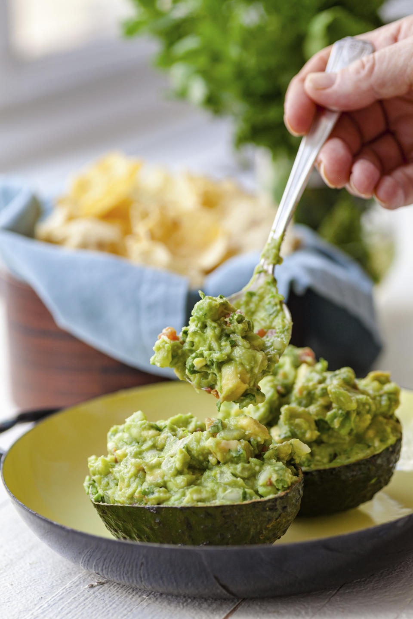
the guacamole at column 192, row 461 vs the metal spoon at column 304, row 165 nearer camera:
guacamole
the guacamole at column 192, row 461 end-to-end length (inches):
3.8
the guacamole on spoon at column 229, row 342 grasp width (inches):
2.2
